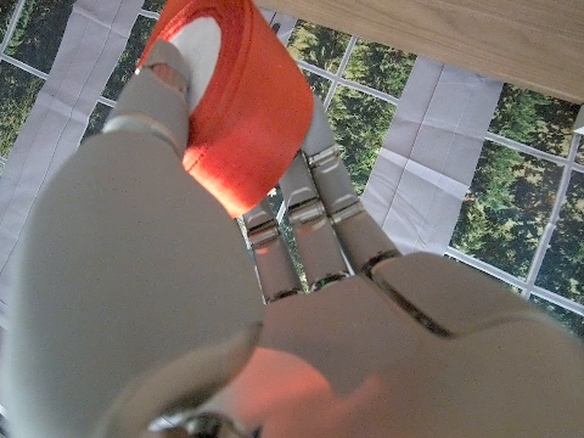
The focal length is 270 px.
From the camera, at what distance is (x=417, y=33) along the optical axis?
49.6cm

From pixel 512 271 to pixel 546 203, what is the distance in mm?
116

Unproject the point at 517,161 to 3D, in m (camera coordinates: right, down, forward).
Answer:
(0.364, -0.086, 0.520)

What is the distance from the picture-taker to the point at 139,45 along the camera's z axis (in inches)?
21.10

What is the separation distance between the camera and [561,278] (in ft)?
1.60

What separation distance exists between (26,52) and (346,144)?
731 mm

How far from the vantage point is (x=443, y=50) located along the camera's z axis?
50.9cm

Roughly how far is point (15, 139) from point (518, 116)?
989 mm

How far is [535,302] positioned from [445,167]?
0.23 meters

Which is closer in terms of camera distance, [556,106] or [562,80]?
[562,80]

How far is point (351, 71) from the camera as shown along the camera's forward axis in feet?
1.75

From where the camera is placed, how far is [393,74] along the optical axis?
0.53 meters

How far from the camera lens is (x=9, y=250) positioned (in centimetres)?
48.6

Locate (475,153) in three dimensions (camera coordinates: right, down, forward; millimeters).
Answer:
(301, -100, 518)

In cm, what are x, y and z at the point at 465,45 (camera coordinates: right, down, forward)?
(26.6, -25.1, 48.8)

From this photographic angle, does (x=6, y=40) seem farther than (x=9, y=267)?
Yes

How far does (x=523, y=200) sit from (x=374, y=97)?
283 millimetres

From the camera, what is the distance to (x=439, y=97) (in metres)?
0.53

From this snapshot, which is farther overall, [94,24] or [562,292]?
[94,24]

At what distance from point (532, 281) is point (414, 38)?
15.95 inches

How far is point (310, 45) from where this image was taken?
535mm
